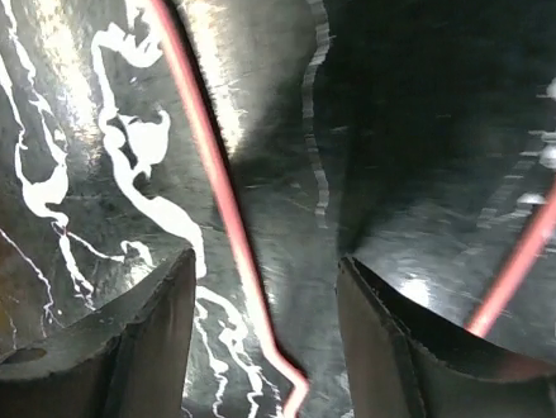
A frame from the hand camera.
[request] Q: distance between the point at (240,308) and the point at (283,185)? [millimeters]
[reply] ~55 millimeters
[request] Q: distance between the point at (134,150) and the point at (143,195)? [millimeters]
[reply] ~16 millimeters
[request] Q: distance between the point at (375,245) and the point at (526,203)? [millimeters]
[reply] ~42 millimeters
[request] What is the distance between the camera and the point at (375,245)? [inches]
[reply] ~5.9 inches
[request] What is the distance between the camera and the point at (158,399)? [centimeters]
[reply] ~10.0 centimeters
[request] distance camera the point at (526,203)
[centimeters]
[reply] ~13.2 centimeters
